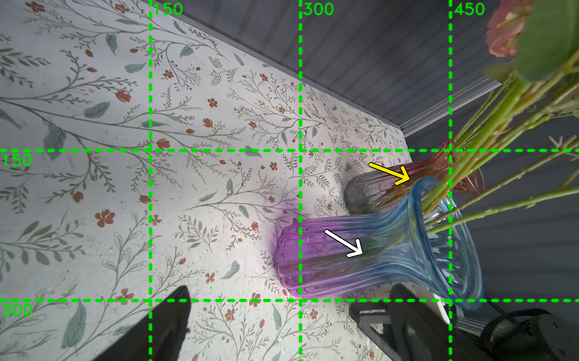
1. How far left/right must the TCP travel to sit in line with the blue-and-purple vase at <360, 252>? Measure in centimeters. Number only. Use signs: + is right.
7.4
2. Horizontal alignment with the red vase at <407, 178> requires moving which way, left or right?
right
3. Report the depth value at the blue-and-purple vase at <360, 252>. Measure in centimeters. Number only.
20.5
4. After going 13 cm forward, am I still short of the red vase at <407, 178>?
Yes
